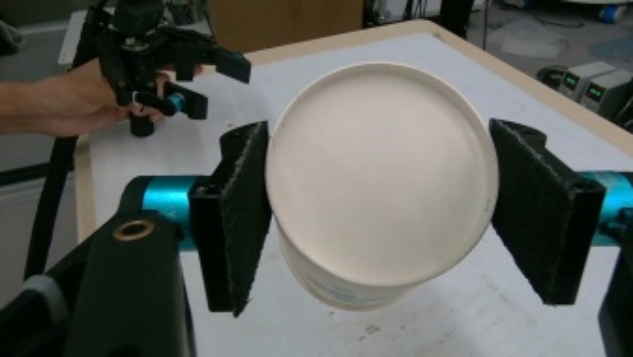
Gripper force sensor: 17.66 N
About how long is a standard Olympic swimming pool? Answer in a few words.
50 metres

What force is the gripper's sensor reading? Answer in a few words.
17.66 N

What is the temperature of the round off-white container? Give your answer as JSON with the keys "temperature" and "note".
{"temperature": null, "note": "The temperature can't be told from a photo."}

Depth estimate for the white paper cup at column 381, row 182, please. Answer in cm.
9.7 centimeters.

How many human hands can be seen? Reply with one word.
One

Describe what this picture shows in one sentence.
A gripper with two black jaws holds a round, off-white container above a white-topped table, while a person's hand holds another black device at the upper left.

